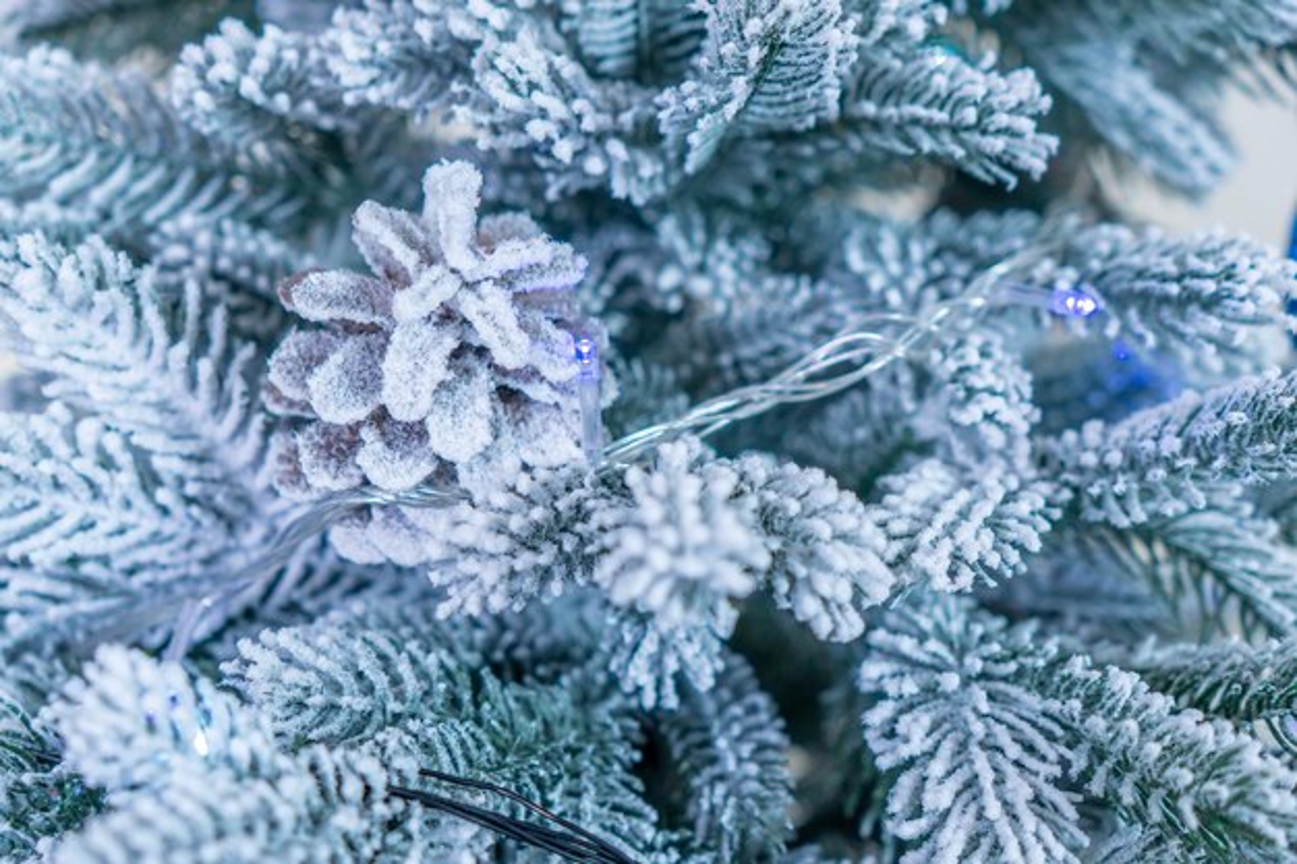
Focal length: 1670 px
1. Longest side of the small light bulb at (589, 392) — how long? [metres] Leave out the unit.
0.022
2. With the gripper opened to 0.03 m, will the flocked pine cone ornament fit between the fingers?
no
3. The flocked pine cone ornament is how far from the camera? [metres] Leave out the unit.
0.268
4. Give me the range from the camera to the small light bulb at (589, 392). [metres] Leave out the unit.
0.272
